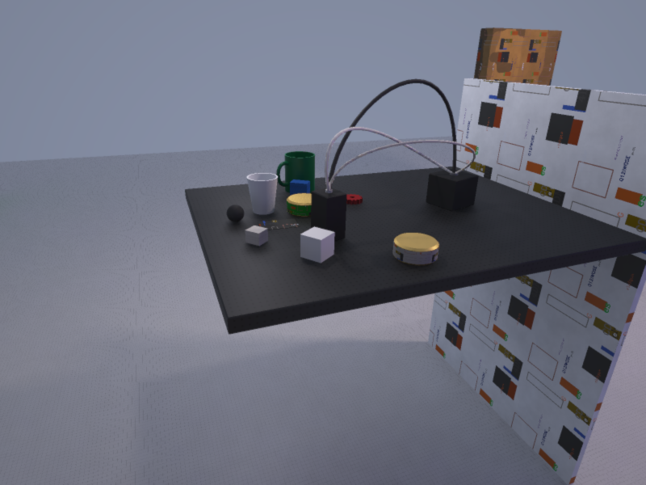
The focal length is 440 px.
deeper of the can at (299, 204) and pixel (24, 298) ... Pixel (24, 298).
depth at the cup at (262, 192) ... 102.2 centimetres.
pixel (439, 188) z distance from camera ... 111.0 centimetres.
dist the card at (278, 224) to the cup at (262, 192) ... 9.0 centimetres.
the card at (278, 224) depth estimate ... 99.3 centimetres.
dist pixel (24, 298) to the can at (299, 204) ... 180.6 centimetres.
Distance (pixel (223, 484), pixel (7, 336)) ... 124.3 centimetres.
